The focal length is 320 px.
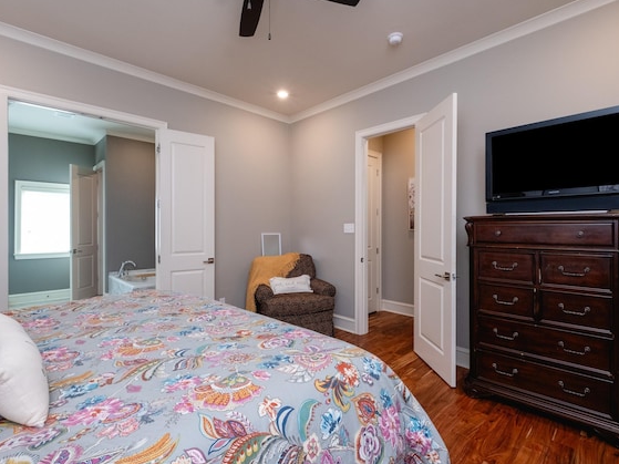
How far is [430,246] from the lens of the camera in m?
2.80

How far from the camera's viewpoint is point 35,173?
531 centimetres

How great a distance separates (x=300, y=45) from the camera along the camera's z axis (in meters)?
2.69

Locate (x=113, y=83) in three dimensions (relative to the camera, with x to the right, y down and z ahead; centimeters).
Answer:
(-182, -138, 302)

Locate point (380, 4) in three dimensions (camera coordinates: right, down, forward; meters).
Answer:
(0.49, -1.55, 2.19)

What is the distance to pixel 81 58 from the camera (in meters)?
2.82

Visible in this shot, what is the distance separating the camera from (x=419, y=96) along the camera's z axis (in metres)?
3.08

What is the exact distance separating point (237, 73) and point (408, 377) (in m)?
3.21

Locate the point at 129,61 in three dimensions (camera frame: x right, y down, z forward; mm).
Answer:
(-1666, -1577, 2993)

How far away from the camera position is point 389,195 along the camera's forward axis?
472cm

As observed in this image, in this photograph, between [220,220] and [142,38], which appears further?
[220,220]

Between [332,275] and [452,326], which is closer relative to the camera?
[452,326]

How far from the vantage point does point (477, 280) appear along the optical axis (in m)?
2.26

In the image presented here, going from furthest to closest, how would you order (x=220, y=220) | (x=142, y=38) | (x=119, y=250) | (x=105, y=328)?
(x=119, y=250), (x=220, y=220), (x=142, y=38), (x=105, y=328)

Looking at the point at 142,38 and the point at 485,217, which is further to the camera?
the point at 142,38

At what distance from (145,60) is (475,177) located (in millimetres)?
3121

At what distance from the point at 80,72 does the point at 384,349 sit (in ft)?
12.5

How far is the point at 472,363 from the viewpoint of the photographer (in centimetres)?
233

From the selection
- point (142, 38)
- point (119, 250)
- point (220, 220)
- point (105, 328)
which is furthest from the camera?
point (119, 250)

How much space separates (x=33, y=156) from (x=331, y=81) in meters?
5.06

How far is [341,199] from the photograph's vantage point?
3.81 m

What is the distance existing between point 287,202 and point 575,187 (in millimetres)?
3122

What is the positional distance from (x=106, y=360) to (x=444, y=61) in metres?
3.26
